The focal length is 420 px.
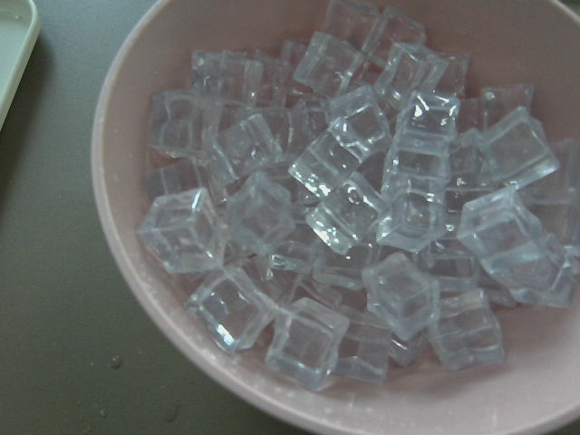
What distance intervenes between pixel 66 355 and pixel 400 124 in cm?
19.1

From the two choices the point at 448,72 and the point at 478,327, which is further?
the point at 448,72

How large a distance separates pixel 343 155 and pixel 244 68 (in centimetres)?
5.8

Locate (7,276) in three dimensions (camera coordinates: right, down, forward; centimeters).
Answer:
(-14.5, 2.9, 21.5)

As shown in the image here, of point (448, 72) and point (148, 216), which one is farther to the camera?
point (448, 72)

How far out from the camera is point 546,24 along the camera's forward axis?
0.189m

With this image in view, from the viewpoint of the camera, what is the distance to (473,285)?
17.2cm

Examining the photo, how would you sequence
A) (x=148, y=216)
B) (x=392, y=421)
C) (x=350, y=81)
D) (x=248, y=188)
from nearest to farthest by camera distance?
(x=392, y=421) < (x=148, y=216) < (x=248, y=188) < (x=350, y=81)

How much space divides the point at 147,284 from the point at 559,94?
0.194 m

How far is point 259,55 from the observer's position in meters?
0.193

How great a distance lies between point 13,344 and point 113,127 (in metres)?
0.132

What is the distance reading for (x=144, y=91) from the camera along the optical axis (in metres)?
0.163

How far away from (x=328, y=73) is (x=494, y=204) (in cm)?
9.3

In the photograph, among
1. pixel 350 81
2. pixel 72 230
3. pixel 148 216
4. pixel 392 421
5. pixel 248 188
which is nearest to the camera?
pixel 392 421

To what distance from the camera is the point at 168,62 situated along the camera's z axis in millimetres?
171

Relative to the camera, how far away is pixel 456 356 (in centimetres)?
16.0

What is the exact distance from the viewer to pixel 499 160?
7.21 inches

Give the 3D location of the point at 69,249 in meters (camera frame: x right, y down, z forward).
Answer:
(-0.117, 0.016, 0.222)

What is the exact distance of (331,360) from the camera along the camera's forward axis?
0.516 ft

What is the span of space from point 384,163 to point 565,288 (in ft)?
0.282

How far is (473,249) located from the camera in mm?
170

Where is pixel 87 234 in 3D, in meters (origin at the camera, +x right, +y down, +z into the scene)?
(-0.109, 0.008, 0.226)
